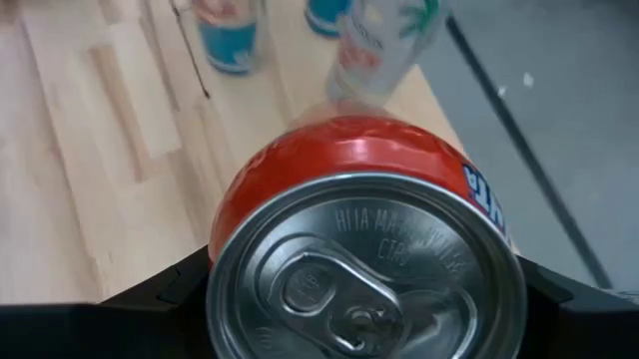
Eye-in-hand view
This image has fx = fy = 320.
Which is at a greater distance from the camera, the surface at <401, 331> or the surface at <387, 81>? The surface at <387, 81> is further.
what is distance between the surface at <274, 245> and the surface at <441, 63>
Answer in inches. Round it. Somewhere around 66 inches.
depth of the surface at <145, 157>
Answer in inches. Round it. That's 16 inches.
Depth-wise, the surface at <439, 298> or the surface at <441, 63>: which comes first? Looks like the surface at <439, 298>.
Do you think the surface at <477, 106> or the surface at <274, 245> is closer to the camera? Pretty sure it's the surface at <274, 245>.
